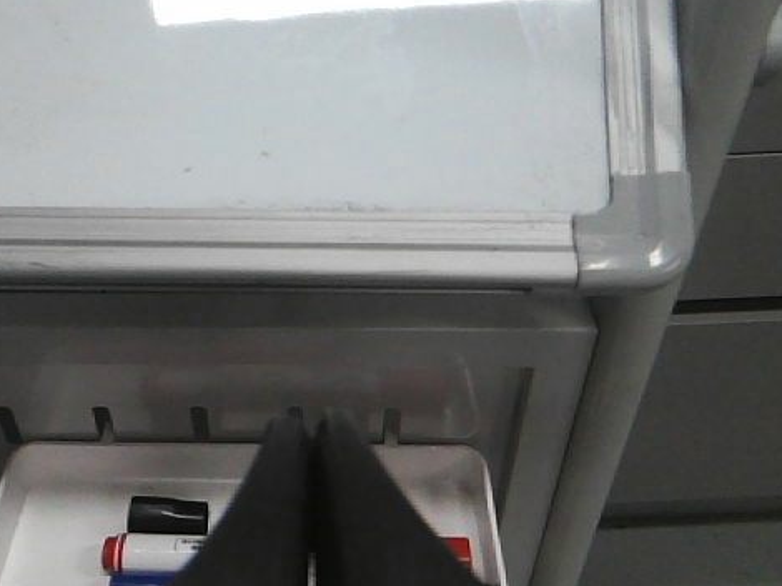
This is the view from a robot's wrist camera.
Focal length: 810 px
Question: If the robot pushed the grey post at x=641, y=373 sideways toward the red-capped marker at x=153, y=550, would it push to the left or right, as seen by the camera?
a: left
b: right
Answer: a: left

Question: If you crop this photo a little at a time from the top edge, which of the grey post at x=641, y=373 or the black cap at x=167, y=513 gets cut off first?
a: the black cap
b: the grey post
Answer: b: the grey post

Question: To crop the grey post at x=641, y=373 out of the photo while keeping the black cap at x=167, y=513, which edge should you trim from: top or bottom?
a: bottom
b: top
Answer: b: top

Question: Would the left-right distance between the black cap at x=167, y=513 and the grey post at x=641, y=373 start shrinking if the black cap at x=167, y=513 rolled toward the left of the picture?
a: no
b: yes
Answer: a: no

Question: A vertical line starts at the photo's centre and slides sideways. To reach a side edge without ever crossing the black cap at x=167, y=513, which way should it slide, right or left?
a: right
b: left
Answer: a: right

